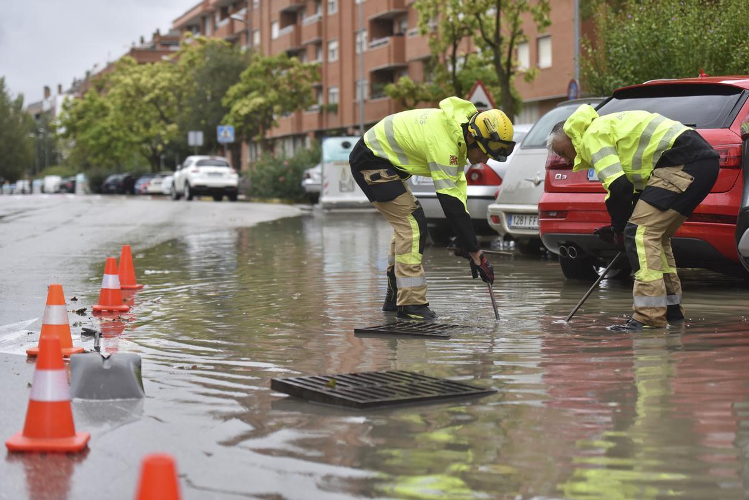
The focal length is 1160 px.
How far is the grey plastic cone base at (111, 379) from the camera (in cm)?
549.2
